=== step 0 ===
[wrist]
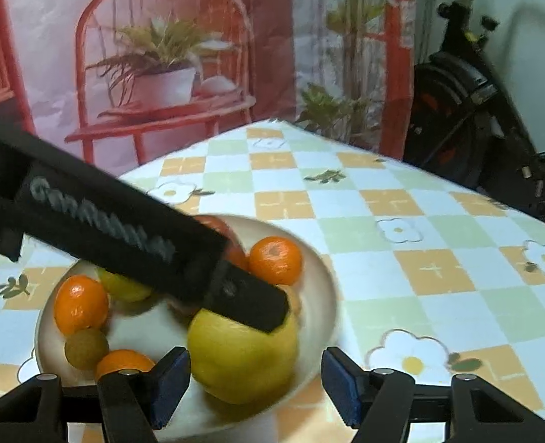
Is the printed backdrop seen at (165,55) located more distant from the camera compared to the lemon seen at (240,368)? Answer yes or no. Yes
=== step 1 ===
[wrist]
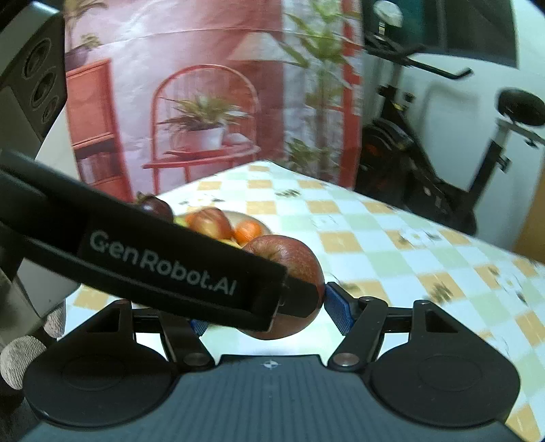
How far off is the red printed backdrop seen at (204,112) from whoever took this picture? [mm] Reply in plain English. Somewhere near 834 mm.
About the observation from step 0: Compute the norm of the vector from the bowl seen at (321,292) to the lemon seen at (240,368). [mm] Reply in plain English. Roughly 94 mm in a straight line.
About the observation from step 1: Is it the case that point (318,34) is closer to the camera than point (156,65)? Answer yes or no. No
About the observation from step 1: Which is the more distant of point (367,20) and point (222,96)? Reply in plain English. The more distant is point (367,20).
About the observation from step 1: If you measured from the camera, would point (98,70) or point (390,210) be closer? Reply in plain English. Point (390,210) is nearer the lens.
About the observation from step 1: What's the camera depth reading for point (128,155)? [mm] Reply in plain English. 795 mm or so.
